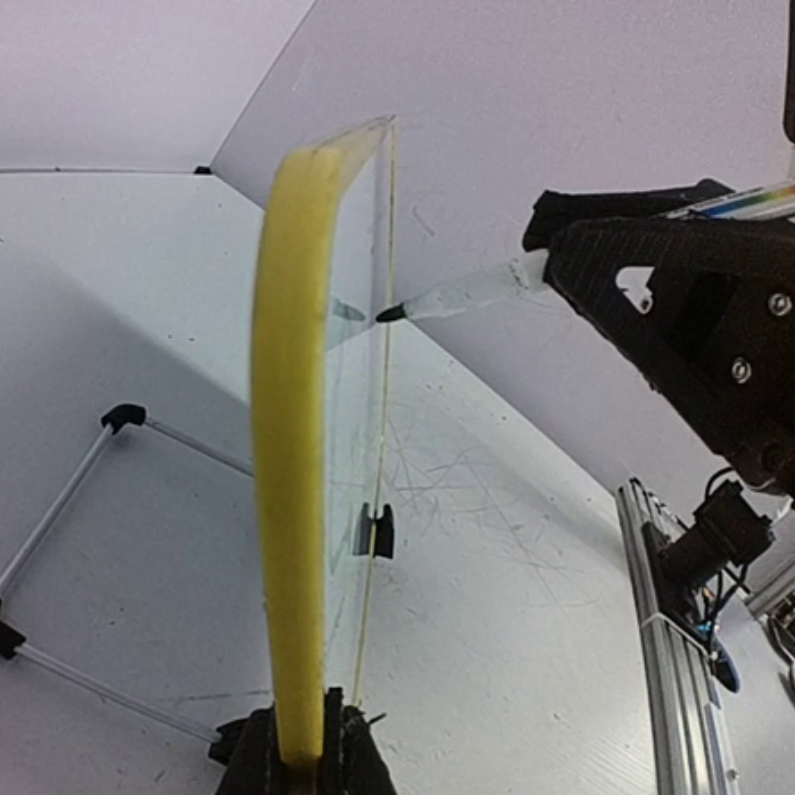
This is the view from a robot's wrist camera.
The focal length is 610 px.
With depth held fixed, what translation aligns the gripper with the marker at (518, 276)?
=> right by 50mm and up by 58mm
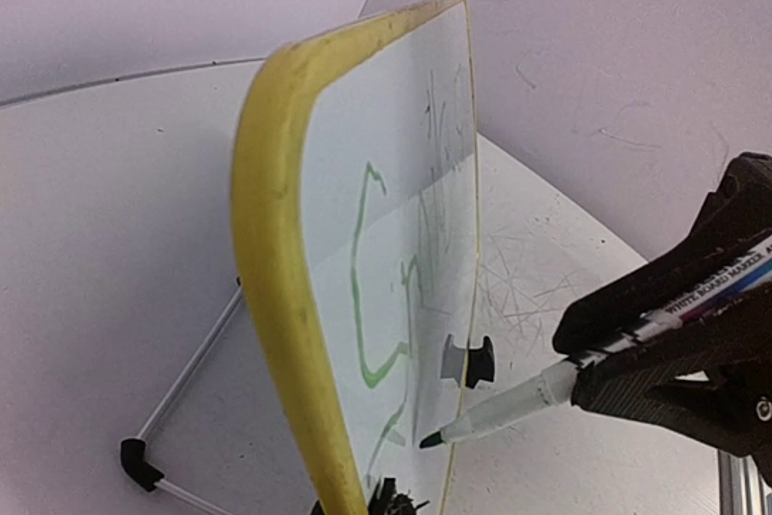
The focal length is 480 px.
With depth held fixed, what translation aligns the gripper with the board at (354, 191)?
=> left by 2mm and up by 66mm
